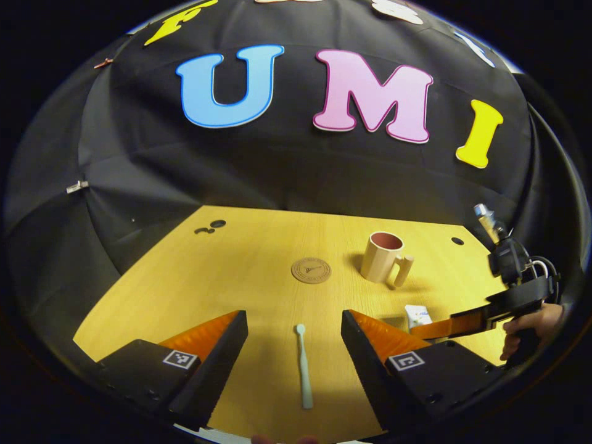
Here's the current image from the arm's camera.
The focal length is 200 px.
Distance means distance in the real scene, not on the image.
| the spot at 446,275 to the spot at 269,226 straight line | 566mm. |
| viewer distance to the spot at 407,95 | 379mm. |
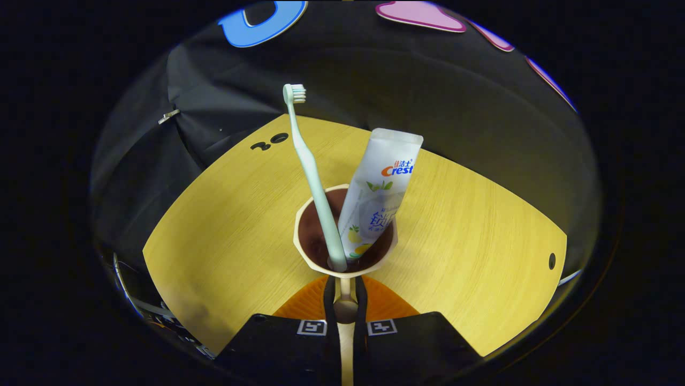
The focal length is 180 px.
| the spot at 319,67 to the spot at 362,287 straight line | 406mm. |
| viewer distance to the spot at 354,164 | 330mm. |
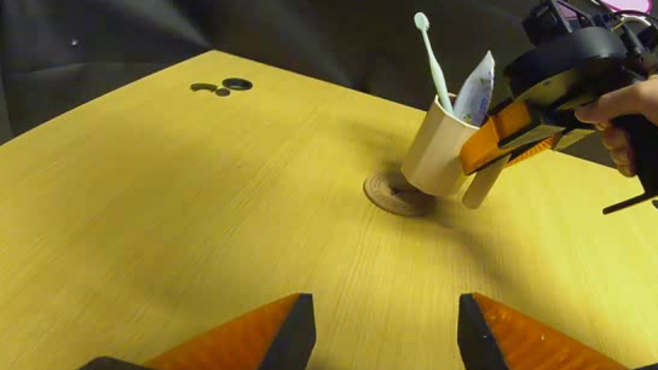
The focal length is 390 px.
| the spot at 450,300 to the spot at 196,246 straight line | 234mm. |
| viewer distance to the spot at 225,288 | 301mm. |
